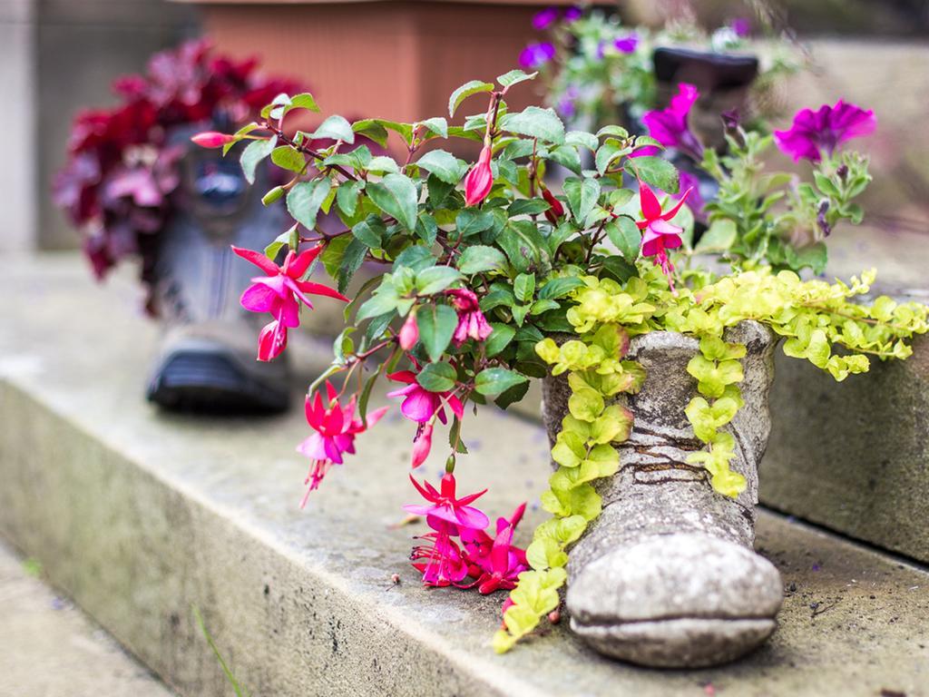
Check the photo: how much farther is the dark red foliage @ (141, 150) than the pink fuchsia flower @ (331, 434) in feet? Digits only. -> 1.9
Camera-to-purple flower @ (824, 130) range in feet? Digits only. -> 3.6
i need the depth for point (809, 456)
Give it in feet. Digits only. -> 3.9
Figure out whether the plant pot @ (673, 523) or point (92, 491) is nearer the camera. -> plant pot @ (673, 523)
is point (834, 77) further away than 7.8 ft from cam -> no
